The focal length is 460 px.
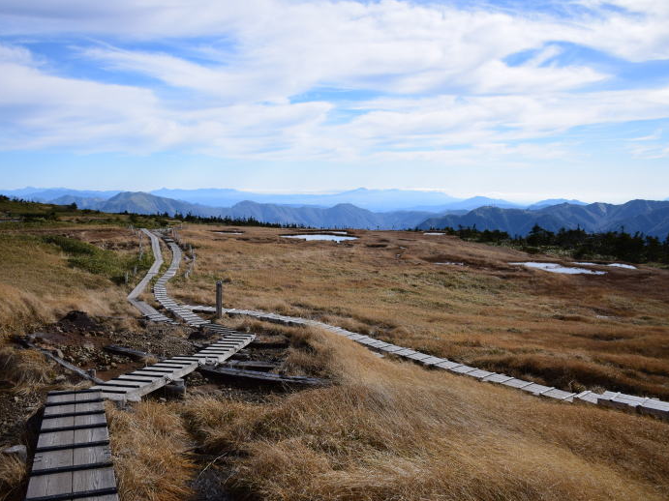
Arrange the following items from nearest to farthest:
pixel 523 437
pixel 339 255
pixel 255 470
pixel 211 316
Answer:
pixel 255 470
pixel 523 437
pixel 211 316
pixel 339 255

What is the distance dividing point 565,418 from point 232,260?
37.5 m

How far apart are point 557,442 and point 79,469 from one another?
7575mm

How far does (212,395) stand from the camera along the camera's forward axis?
1065 cm

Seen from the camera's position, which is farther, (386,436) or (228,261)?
(228,261)

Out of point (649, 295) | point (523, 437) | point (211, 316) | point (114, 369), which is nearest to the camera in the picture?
point (523, 437)

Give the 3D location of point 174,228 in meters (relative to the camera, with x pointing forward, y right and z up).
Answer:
(63.56, -22.25, 3.01)

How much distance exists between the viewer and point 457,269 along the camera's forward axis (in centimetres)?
5155

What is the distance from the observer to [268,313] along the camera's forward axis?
2061cm

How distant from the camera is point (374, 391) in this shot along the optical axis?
846cm

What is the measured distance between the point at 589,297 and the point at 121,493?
43.6 meters

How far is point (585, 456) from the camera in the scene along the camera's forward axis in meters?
7.93

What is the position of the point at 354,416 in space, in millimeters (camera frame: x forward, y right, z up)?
(7515, 326, -2698)

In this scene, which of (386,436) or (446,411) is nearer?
(386,436)

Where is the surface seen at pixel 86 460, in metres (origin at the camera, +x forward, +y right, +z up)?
(5.52, -3.01, -2.56)

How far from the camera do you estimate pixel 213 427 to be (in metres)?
8.13

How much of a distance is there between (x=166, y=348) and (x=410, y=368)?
760cm

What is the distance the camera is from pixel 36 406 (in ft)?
29.8

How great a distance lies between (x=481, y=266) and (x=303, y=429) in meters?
51.7

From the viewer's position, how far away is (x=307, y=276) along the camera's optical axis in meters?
41.4

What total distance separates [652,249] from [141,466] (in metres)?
90.3

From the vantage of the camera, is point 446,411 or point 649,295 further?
point 649,295

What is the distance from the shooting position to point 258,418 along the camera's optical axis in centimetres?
788
